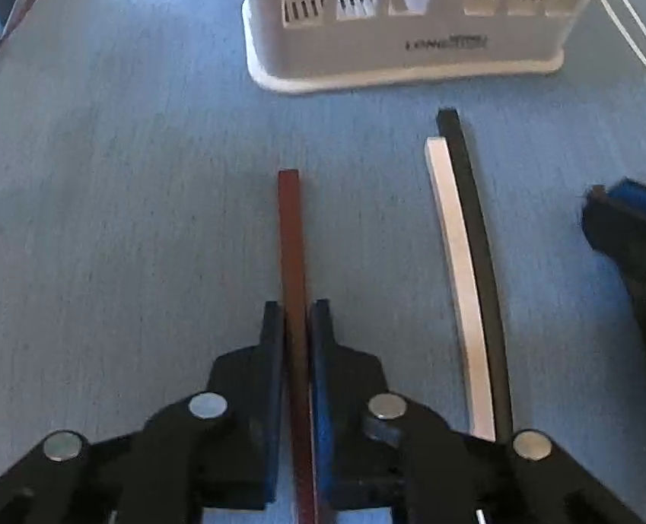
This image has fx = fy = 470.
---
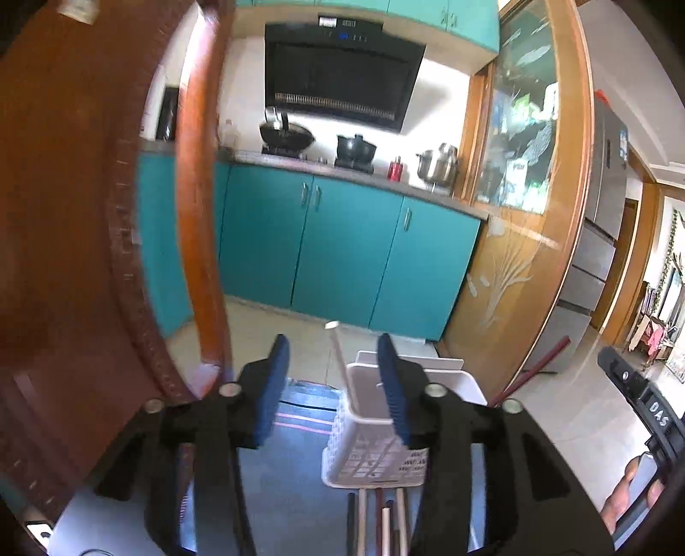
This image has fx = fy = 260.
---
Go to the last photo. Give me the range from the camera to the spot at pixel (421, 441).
6.3 cm.
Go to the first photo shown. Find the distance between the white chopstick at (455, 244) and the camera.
14.1 cm.
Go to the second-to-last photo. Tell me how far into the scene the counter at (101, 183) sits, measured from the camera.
14.0 cm.
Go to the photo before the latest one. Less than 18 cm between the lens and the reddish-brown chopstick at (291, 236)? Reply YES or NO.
YES.
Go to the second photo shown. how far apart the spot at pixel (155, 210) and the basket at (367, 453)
88.3 cm.
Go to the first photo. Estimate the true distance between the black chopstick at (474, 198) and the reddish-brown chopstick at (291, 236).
6.1 cm.
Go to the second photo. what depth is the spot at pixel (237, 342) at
108.4 cm.
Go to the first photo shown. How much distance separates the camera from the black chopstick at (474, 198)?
14.7 cm.
